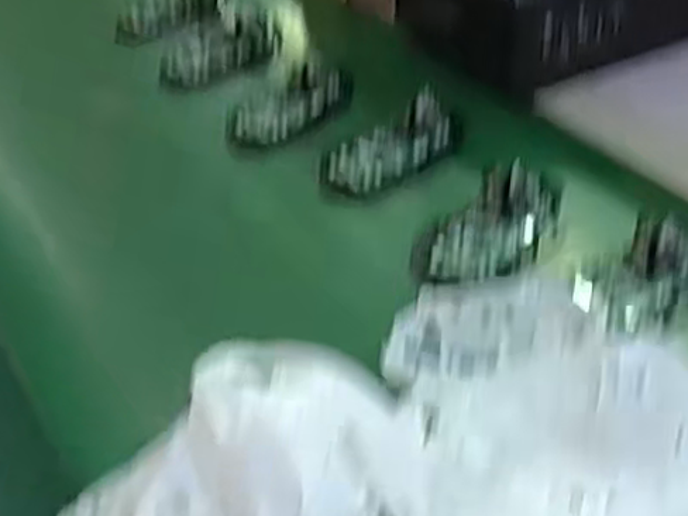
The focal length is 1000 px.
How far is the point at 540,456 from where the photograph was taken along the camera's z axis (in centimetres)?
35.4

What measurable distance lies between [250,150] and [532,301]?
1.019 feet

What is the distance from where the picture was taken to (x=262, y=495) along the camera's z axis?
0.358 meters

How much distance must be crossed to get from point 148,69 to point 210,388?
554 millimetres

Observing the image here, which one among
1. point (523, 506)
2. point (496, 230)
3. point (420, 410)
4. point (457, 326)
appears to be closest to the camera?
point (523, 506)

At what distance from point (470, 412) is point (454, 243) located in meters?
0.184

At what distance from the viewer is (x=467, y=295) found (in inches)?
20.76

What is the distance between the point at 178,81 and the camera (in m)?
0.873

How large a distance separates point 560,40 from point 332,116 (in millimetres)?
184

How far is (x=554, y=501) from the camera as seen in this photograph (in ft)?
1.117

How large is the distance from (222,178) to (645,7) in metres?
0.352

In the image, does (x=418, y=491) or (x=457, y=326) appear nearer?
(x=418, y=491)

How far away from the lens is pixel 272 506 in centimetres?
35.5

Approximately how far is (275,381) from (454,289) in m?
0.173

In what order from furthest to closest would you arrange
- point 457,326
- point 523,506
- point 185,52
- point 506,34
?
point 185,52
point 506,34
point 457,326
point 523,506

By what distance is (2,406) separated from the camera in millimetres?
531

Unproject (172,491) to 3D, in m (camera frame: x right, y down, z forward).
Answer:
(-0.062, 0.086, 0.381)

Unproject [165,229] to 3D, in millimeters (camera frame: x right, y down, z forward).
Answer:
(-135, -22, 802)

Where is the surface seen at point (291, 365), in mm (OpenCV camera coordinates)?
(-19, 41, 390)

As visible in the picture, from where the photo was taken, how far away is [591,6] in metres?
0.729

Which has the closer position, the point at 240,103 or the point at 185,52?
the point at 240,103

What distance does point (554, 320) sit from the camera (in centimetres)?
48.9

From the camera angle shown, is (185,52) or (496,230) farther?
(185,52)
